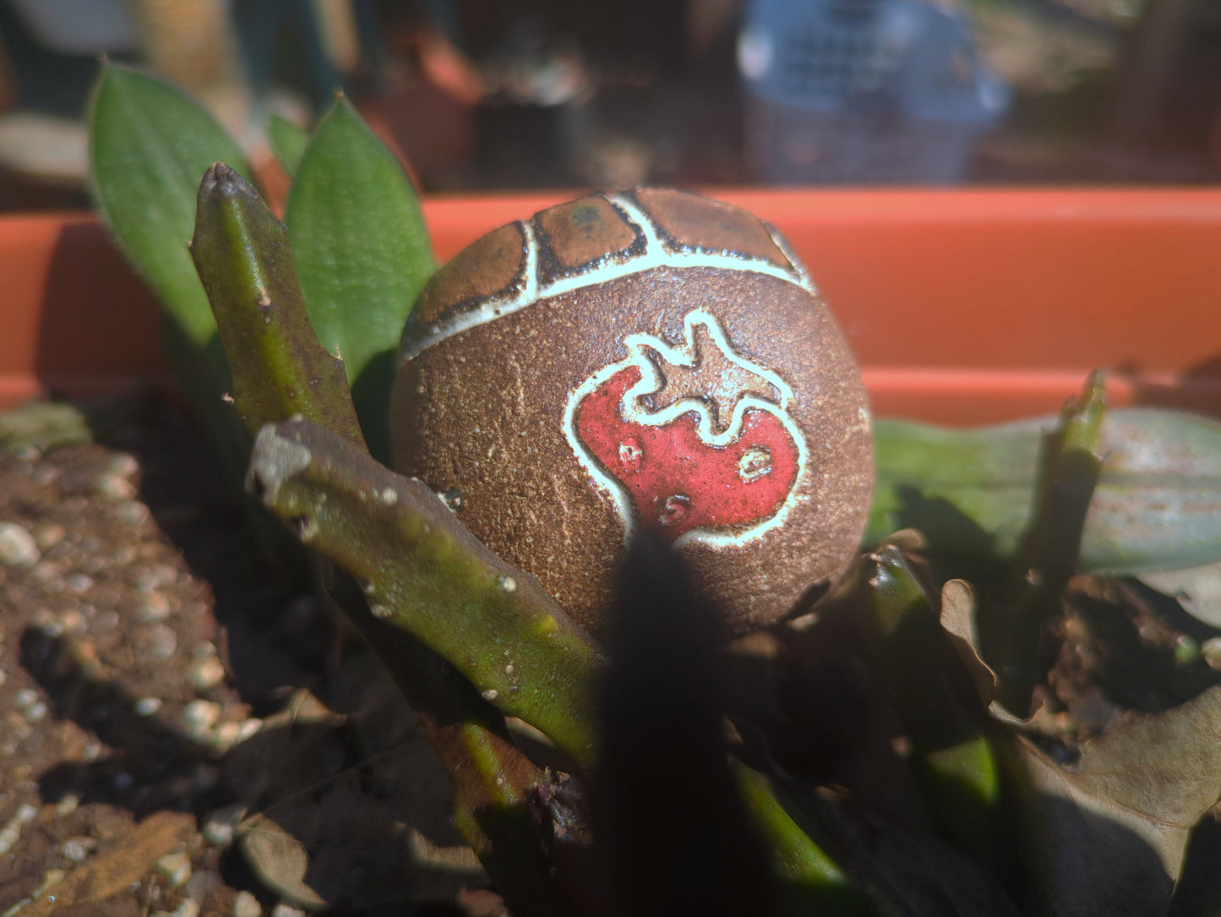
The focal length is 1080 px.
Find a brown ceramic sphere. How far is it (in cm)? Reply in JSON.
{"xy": [640, 402], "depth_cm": 14.2}
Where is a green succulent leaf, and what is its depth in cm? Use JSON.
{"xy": [162, 226], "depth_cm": 17.9}
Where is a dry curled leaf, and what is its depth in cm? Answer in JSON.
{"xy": [966, 635], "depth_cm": 13.4}
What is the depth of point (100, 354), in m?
0.222
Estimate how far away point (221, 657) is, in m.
0.179
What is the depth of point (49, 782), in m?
0.162
